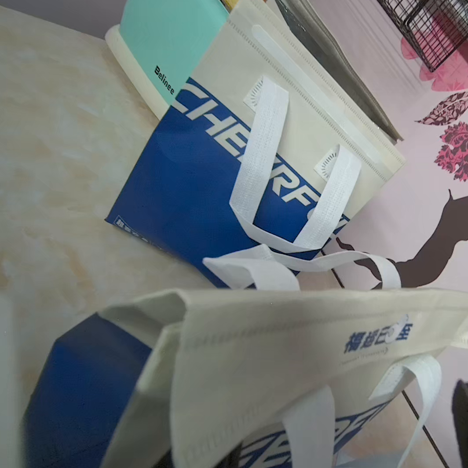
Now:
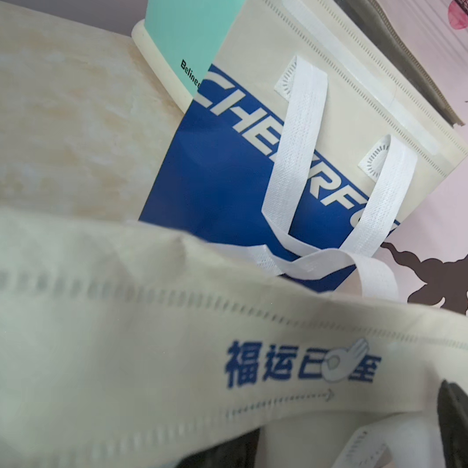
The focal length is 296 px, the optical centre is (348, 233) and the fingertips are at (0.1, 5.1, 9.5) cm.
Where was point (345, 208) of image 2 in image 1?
[303, 204]
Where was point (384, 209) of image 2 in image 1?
[333, 204]
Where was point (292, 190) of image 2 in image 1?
[256, 186]
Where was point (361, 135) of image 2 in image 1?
[316, 143]
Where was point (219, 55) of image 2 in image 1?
[196, 70]
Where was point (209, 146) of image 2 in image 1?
[184, 146]
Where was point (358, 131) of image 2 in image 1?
[313, 140]
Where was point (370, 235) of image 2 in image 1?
[322, 226]
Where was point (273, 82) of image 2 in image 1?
[242, 96]
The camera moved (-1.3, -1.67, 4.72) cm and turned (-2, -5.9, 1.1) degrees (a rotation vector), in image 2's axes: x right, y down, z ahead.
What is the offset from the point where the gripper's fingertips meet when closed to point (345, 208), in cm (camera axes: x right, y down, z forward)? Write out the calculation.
In image 1: (303, 204)
Lens distortion: small, but non-square pixels can throw off triangulation
Estimated depth: about 26.0 cm
Right of the camera = (x - centre x) * depth / focal length = (345 - 348) * 26.0 / 296 = -0.3 cm
Down from the camera = (y - centre y) * depth / focal length = (208 - 233) * 26.0 / 296 = -2.2 cm
Offset = (right, down, depth) - fingertips = (-0.3, -2.2, 26.0) - (0.1, 5.1, 9.5) = (-0.4, -7.3, 16.5) cm
Between the fingers? no
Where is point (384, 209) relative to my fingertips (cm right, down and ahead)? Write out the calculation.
In image 1: (333, 204)
Lens distortion: small
Without the rotation = (333, 204) rotated by (2, 5.9, -1.1) degrees = (363, 194)
Shift in x = 363 - 384 = -21 px
Pixels from centre = 363 - 348 = 15 px
Depth = (focal length * move right - pixels from centre * move ahead) / shift = (296 * (-1.3) - 15 * 4.72) / (-21) = (-384.8 - 70.8) / (-21) = -455.6 / (-21) = 21.7 cm
Right of the camera = (x - centre x) * depth / focal length = (384 - 348) * 21.7 / 296 = 2.6 cm
Down from the camera = (y - centre y) * depth / focal length = (209 - 233) * 21.7 / 296 = -1.8 cm
Offset = (right, down, depth) - fingertips = (2.6, -1.8, 21.7) - (0.1, 5.1, 9.5) = (2.5, -6.9, 12.2) cm
Between the fingers? no
